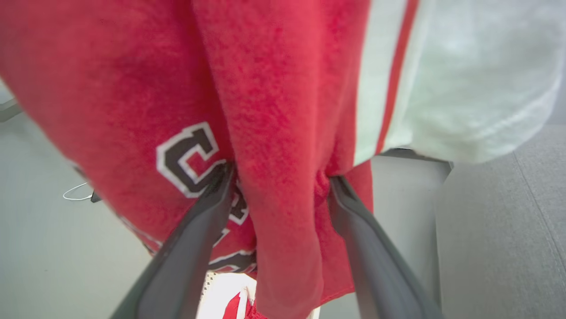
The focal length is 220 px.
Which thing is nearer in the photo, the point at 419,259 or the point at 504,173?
the point at 504,173

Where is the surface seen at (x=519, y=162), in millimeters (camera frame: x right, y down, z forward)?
(326, 6, 276)

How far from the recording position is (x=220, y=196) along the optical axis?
8.2cm

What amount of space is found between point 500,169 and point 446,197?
131mm

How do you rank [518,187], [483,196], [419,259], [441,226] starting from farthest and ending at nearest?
[419,259] > [441,226] > [483,196] > [518,187]

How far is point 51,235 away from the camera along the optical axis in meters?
0.71

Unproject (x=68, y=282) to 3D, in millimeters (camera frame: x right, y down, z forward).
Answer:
(-610, 357, 582)

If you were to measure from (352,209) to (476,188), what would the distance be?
369 millimetres

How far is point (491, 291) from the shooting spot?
0.23 meters

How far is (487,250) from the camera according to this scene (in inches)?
10.21

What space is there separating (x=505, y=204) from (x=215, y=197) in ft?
1.19

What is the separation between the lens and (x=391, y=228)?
57.1 centimetres

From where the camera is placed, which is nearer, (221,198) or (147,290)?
(147,290)

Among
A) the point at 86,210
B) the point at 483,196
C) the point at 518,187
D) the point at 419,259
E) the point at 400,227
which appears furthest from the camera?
the point at 86,210

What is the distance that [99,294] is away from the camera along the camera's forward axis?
1.795 ft

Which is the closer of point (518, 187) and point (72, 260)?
point (518, 187)

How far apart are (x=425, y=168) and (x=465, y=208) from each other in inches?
16.25

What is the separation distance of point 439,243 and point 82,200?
1.15 meters

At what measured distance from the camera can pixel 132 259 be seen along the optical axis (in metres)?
0.61

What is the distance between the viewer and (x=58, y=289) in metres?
0.57

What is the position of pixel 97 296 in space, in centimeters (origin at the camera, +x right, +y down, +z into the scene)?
(-48.7, 36.6, 54.5)

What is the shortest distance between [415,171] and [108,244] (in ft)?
3.29

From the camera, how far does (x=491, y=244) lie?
10.07 inches
